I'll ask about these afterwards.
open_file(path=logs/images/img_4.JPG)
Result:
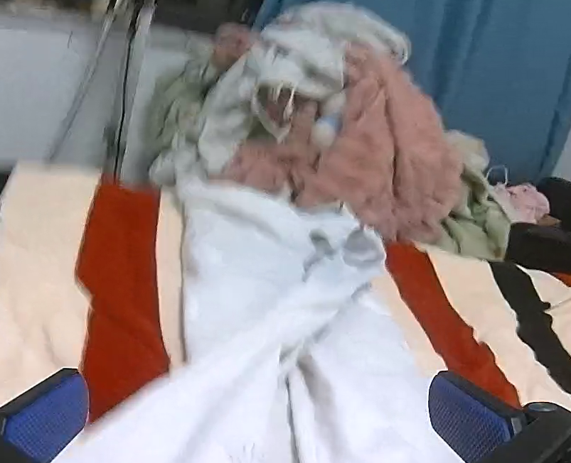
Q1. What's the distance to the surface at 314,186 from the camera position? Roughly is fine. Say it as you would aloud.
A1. One hundred twenty-seven centimetres

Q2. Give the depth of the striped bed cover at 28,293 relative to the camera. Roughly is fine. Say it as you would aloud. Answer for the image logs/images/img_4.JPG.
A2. Forty-one centimetres

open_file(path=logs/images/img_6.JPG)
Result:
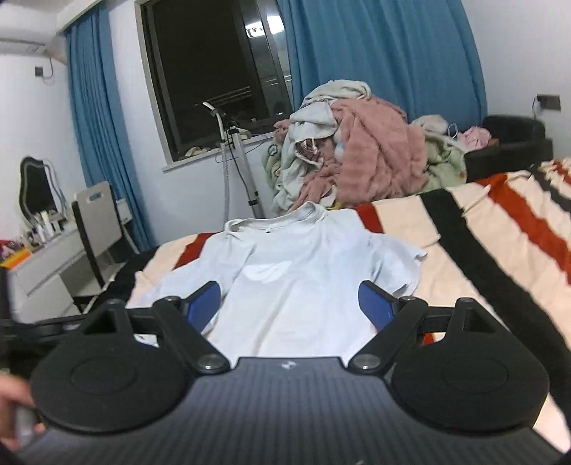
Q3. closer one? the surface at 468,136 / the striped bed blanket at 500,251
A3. The striped bed blanket at 500,251

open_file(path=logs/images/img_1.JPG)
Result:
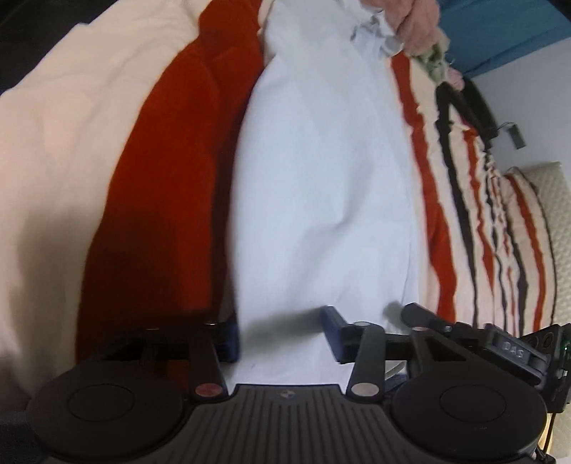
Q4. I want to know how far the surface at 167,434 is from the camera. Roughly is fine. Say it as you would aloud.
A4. Five centimetres

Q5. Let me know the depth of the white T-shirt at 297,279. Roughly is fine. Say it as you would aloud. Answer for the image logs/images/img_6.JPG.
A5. Forty-five centimetres

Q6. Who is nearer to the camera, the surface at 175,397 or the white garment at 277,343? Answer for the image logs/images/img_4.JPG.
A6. The surface at 175,397

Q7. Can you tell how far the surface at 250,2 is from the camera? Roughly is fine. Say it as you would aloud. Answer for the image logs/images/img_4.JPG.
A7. One hundred seventy-five centimetres

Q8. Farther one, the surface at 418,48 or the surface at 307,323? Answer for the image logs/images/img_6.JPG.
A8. The surface at 418,48

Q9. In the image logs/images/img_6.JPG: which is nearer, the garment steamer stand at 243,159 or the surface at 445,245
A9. The surface at 445,245

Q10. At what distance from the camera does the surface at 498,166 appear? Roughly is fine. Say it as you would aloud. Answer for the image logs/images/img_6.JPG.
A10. Ninety-four centimetres

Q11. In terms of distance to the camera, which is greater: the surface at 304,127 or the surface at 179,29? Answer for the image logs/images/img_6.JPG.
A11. The surface at 179,29

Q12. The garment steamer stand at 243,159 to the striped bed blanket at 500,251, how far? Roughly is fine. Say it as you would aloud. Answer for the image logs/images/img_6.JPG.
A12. One hundred twenty-eight centimetres

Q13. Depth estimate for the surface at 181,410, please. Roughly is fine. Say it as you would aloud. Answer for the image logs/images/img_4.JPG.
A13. Thirty-five centimetres

